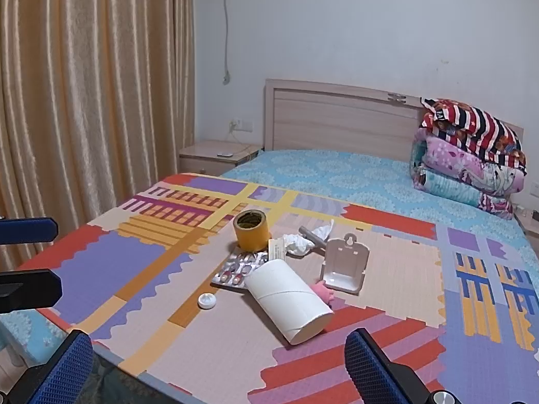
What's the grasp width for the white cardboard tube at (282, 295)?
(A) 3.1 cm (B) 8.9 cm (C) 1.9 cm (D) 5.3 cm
(D) 5.3 cm
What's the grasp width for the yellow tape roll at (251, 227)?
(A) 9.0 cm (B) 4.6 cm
(B) 4.6 cm
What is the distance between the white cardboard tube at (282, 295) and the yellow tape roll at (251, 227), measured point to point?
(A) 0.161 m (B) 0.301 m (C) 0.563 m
(A) 0.161 m
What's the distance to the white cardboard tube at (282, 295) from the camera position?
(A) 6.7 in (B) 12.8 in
(B) 12.8 in
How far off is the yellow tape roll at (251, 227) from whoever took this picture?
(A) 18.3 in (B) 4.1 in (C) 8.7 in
(A) 18.3 in
